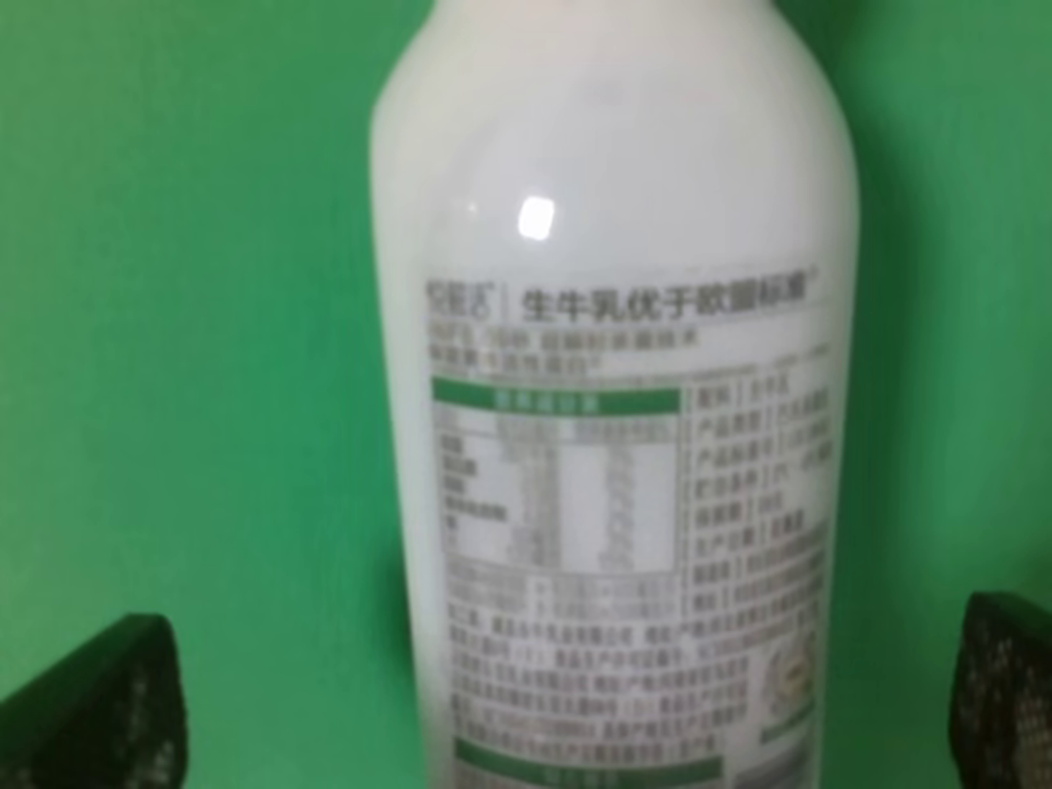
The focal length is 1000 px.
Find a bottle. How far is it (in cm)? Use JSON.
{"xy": [617, 413], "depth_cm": 10.1}
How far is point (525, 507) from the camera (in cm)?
10.6
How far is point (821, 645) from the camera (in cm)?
12.4
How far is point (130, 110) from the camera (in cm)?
15.1
